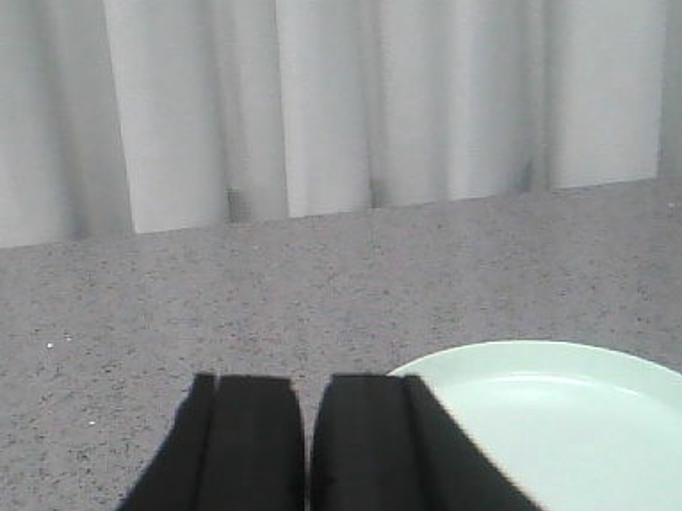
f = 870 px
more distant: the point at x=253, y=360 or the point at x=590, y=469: the point at x=253, y=360
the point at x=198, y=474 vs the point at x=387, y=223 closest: the point at x=198, y=474
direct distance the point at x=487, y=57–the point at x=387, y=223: 15.6 cm
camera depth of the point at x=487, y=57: 70.5 cm
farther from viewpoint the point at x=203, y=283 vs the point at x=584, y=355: the point at x=203, y=283
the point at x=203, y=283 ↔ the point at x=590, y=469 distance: 31.4 cm
